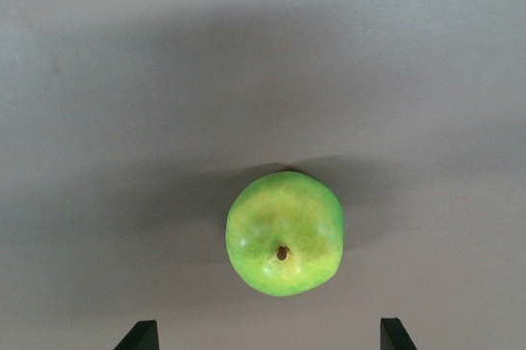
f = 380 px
Input: Where is the apple relative to my fingertips, in my own frame?
(1) 0.006 m right; 0.027 m up; 0.067 m forward (2) 0.006 m right; 0.027 m down; 0.067 m forward
Output: 1
